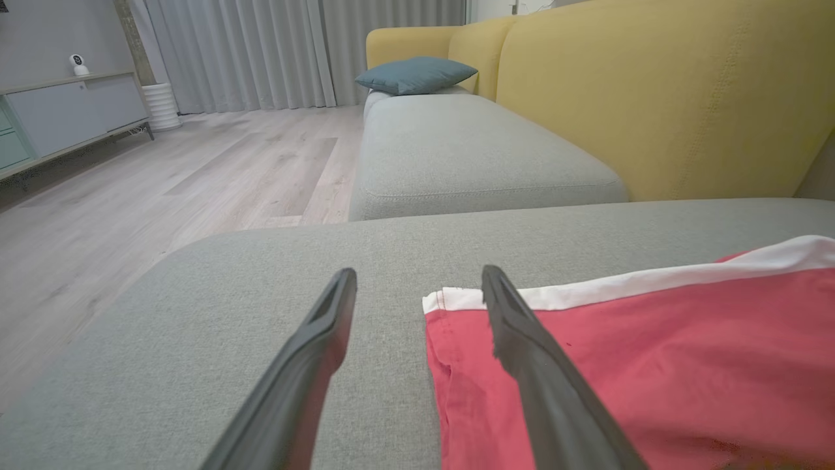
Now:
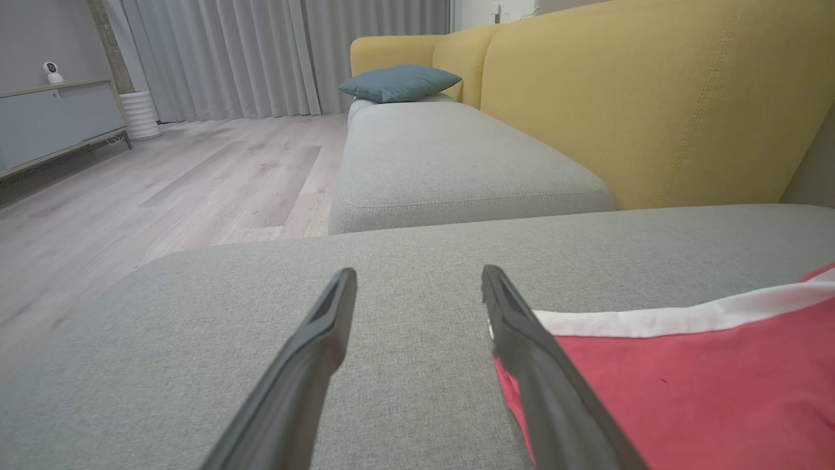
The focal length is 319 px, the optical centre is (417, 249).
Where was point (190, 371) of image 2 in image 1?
[240, 334]
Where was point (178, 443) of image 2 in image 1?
[236, 391]
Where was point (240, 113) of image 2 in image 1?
[257, 105]
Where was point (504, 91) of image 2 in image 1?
[520, 83]
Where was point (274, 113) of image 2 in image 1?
[290, 105]
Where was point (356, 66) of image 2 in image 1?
[372, 58]
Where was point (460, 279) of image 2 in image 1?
[478, 261]
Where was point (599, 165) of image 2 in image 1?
[614, 158]
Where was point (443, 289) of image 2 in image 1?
[462, 269]
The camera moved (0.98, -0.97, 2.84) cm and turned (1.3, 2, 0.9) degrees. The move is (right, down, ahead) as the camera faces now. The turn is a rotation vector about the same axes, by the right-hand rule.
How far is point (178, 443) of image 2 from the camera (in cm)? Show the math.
In image 1: (236, 391)
Lens distortion: too large to triangulate
Depth by eye ≈ 17.9 cm
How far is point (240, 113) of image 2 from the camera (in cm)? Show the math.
In image 1: (257, 105)
Lens distortion: small
Corrected for the turn = (257, 105) rotated by (-1.3, -2, -0.9) degrees = (242, 114)
Parallax in x = 242 - 240 = 2 px, too small to triangulate
Depth by eye ≈ 332.5 cm
